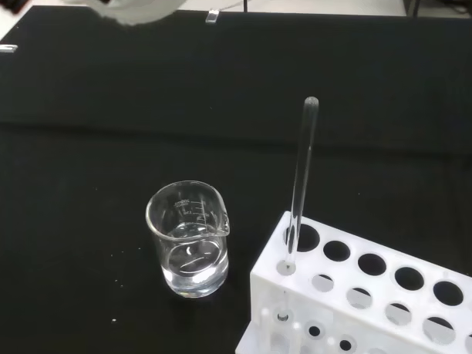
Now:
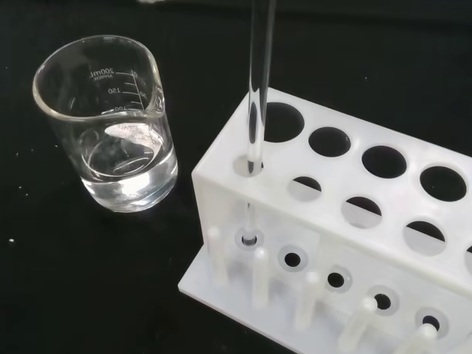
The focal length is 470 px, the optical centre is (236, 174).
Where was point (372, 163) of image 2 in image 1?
[364, 265]
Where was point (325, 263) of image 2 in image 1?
[337, 333]
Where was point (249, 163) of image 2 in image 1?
[287, 266]
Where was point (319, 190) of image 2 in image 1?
[332, 283]
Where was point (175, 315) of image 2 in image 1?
out of view
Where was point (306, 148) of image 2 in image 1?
[322, 255]
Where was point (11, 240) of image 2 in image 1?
[114, 320]
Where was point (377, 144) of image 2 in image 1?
[367, 252]
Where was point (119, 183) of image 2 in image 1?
[191, 278]
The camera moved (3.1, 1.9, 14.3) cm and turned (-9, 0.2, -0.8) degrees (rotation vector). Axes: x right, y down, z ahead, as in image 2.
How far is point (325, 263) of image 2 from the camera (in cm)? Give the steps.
Same point in image 1: (337, 333)
Lens distortion: small
Corrected for the turn = (337, 333) rotated by (9, -0.2, 0.8) degrees = (330, 255)
Shift in y = 255 - 263 = -8 px, too small to triangulate
Depth by eye ~ 24.4 cm
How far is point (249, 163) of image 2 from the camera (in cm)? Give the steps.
Same point in image 1: (287, 266)
Lens distortion: small
Corrected for the turn = (287, 266) rotated by (9, -0.2, 0.8) degrees = (284, 192)
Shift in x = 284 - 249 = 35 px
Pixels from centre = 284 - 236 = 48 px
Depth = (focal length * move right - pixels from centre * move ahead) / shift = (470 * 3.1 - 48 * 14.3) / 35 = (1457 - 686.4) / 35 = 770.6 / 35 = 22.0 cm
